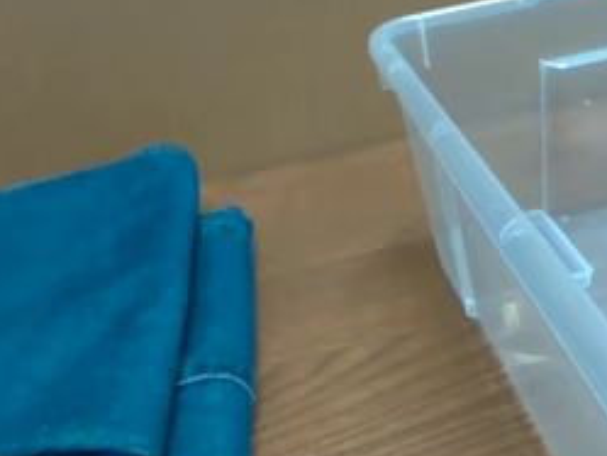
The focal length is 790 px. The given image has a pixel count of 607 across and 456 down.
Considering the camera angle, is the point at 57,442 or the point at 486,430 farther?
the point at 486,430

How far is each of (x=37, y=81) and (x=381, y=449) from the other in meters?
0.39

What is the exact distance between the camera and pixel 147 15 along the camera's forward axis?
0.57 metres

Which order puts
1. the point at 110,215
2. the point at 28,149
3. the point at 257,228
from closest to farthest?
1. the point at 110,215
2. the point at 257,228
3. the point at 28,149

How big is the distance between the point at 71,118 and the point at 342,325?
0.959 ft

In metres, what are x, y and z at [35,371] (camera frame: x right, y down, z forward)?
(-0.113, 0.061, 0.351)

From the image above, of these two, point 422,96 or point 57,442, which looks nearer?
point 57,442

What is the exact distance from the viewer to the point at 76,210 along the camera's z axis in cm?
47.9

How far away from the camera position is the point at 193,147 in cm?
61.9

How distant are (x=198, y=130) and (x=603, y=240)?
0.32m

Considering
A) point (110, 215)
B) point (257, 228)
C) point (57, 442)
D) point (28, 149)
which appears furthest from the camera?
point (28, 149)

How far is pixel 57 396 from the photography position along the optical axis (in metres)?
0.33

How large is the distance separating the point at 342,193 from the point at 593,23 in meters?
0.21

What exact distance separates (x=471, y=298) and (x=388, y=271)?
78 mm

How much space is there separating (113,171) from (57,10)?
0.457 ft

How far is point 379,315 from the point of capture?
0.42 metres

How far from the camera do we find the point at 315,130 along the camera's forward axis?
621mm

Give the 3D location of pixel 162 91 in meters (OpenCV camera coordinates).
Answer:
(-0.102, -0.101, 0.597)

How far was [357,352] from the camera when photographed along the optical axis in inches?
15.72

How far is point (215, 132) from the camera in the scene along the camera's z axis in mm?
615

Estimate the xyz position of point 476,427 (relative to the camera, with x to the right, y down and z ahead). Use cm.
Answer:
(7.5, 8.6, 33.6)

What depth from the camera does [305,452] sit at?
1.139 ft
